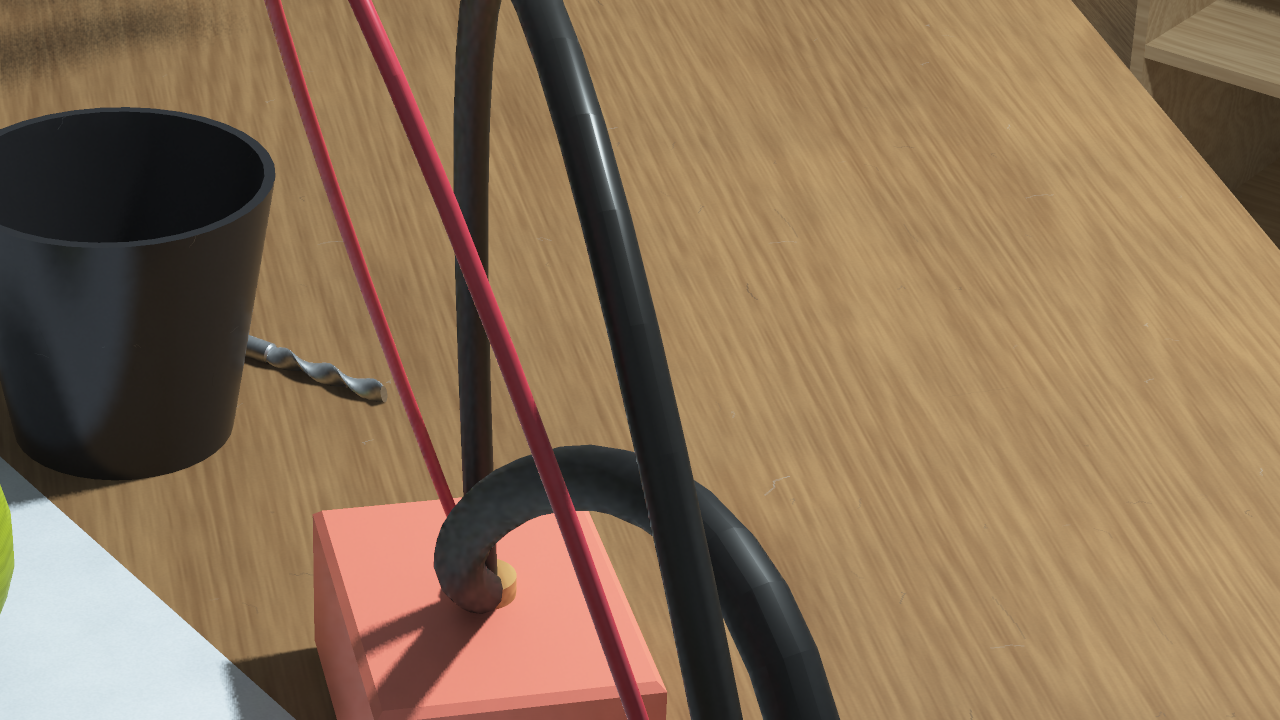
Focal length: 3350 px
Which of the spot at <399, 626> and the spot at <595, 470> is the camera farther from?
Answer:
spot at <399, 626>
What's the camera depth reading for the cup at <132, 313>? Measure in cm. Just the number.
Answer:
88.0
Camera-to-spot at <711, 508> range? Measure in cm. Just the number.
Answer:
51.3
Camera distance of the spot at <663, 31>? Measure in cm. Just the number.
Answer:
119.8
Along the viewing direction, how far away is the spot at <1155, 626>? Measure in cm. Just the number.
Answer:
86.8
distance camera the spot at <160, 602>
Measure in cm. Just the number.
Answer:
86.2
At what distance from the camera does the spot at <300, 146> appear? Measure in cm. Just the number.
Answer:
110.4
